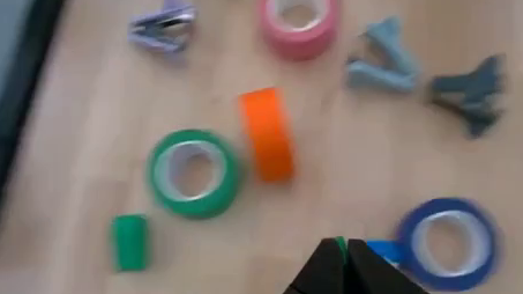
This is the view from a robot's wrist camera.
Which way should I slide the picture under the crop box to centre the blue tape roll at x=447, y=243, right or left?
left
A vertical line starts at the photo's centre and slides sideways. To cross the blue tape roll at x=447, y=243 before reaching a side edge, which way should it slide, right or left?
right
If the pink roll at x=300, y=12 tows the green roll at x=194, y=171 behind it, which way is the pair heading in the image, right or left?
right
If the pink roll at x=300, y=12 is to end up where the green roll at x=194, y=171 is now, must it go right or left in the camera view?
left
